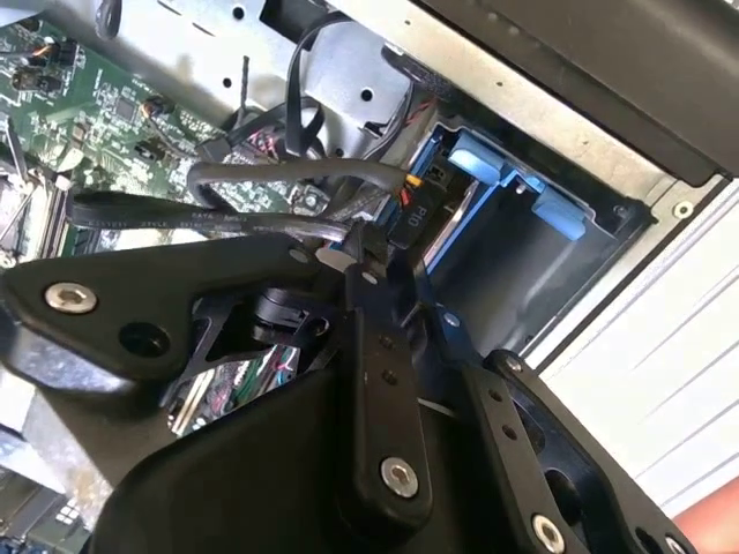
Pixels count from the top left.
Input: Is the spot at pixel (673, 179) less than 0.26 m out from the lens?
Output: yep
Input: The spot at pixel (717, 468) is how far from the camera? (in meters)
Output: Its depth is about 0.362 m.
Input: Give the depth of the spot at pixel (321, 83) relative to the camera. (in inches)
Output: About 7.5 in.
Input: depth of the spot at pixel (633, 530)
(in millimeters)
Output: Looks like 76 mm.
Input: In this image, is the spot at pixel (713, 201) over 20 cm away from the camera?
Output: nope
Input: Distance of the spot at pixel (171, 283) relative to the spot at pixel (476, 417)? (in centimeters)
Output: roughly 6.0 cm
